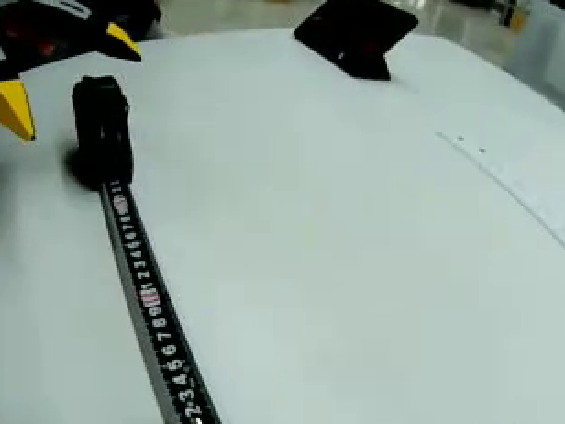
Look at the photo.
The depth at the spot at pixel x=213, y=22 is 287.6 cm.
The depth at the spot at pixel x=534, y=252 is 33.9 cm.
The depth at the spot at pixel x=44, y=379 is 18.4 cm.
The depth at the spot at pixel x=109, y=366 is 20.0 cm.
The depth at the spot at pixel x=296, y=197 is 33.7 cm.
